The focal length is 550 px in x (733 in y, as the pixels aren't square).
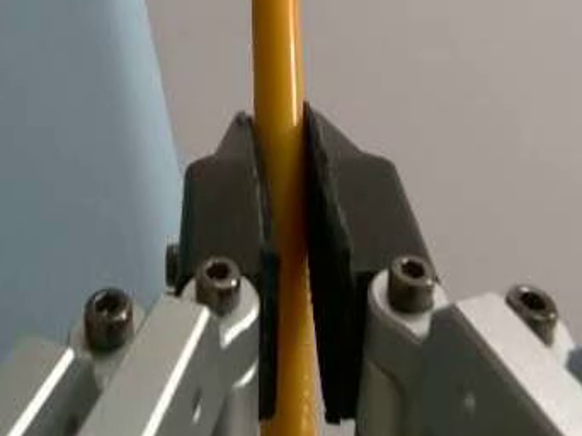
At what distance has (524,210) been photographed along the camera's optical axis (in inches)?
28.86

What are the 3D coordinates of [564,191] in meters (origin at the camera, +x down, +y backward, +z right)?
(-0.027, -0.736, 0.341)

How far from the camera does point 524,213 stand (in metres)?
0.73

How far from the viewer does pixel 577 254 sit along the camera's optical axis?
734 mm

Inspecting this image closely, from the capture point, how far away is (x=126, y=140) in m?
0.58

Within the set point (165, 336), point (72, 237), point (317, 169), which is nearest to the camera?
point (165, 336)

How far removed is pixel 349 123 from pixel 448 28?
0.527ft

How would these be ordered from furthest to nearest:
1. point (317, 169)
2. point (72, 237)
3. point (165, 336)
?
point (72, 237)
point (317, 169)
point (165, 336)

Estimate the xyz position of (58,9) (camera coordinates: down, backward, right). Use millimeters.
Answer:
(-170, -564, -252)

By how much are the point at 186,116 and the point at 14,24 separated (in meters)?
0.23

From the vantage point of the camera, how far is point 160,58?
71.8 cm

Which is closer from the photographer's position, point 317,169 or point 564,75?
point 317,169

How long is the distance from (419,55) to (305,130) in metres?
0.65

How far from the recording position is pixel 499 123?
0.73m

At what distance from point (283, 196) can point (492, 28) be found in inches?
27.32

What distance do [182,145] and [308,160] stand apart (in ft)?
2.02

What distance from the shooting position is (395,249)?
0.10 meters

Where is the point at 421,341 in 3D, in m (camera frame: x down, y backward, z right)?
(0.013, -0.086, 0.019)

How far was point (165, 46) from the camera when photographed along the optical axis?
71.9cm

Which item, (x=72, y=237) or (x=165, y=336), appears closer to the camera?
(x=165, y=336)

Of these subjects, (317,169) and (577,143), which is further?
(577,143)

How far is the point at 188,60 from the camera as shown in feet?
2.36

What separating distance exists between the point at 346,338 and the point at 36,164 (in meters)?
0.53
